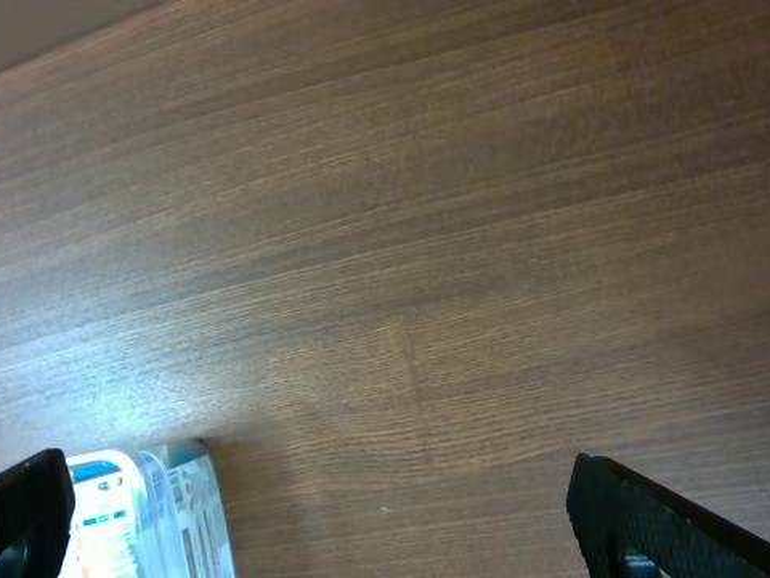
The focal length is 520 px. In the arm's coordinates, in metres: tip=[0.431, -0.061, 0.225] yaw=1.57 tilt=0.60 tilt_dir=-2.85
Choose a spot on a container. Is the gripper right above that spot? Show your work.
Container: pixel (148, 519)
Spot straight below the gripper: (409, 398)
Gap right in the image ≈ -0.132 m
Gap up in the image ≈ -0.061 m
Image right, in the arm's axes = (cos(yaw), sin(yaw)) = (cos(1.57), sin(1.57)) = (0.001, 1.000)
Image up, in the arm's axes = (-sin(yaw), cos(yaw)) = (-1.000, 0.001)
Move = gap right × image right + gap up × image up = -0.132 × (0.001, 1.000) + (-0.061) × (-1.000, 0.001) = (0.061, -0.132) m
New position = tip + move = (0.431, -0.061) + (0.061, -0.132) = (0.492, -0.193) m
Distance to move = √(0.061² + (-0.132)²) = 0.145 m
Lined up (within 0.02 m)? 0.145 ≥ 0.02, so no
